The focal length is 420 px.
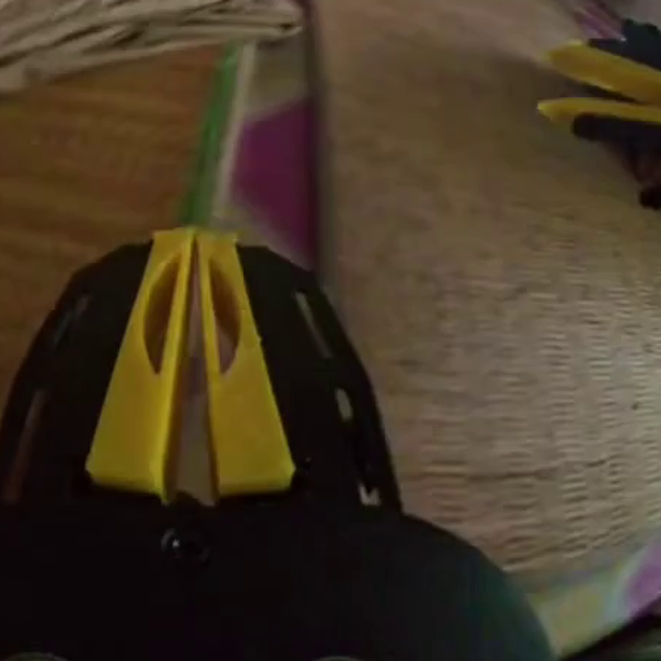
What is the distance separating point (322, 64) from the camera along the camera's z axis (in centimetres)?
50.9

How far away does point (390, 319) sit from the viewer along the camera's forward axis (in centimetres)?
36.0

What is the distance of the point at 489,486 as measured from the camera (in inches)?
13.17

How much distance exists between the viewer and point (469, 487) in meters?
0.329

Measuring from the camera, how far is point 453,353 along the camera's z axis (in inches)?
14.67

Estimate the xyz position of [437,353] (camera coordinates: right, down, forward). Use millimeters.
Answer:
(92, 21, 366)

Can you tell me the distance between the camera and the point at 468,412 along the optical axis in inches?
13.97

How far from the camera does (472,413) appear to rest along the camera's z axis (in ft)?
1.167

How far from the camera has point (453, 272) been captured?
16.21 inches

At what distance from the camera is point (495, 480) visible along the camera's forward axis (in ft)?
1.111

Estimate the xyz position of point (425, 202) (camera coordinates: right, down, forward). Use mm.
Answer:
(107, -131, 440)

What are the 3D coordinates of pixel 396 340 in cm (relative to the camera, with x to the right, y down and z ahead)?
(5.5, 0.9, 35.6)
